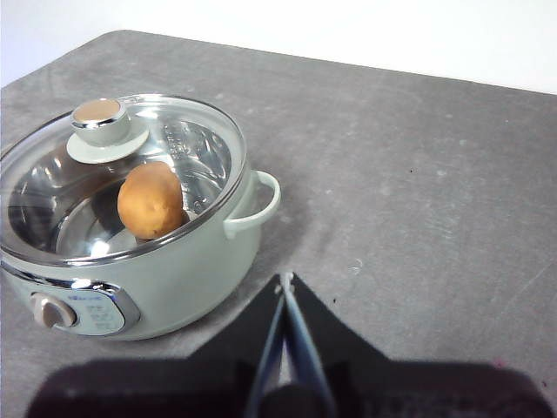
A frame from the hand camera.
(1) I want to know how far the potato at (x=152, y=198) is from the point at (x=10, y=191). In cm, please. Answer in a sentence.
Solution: They're about 12.8 cm apart.
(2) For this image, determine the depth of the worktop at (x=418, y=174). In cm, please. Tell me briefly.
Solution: Roughly 54.0 cm.
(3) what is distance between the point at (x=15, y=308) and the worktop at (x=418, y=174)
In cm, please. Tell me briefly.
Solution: Around 51.0 cm, point to point.
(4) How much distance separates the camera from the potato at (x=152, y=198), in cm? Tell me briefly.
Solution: 38.3 cm, roughly.
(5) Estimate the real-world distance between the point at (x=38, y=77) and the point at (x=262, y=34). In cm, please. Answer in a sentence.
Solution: I'd say 46.8 cm.
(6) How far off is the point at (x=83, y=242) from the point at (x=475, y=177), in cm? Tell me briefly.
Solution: 49.4 cm or so.
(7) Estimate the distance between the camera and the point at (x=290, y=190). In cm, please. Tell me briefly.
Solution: 53.3 cm, roughly.
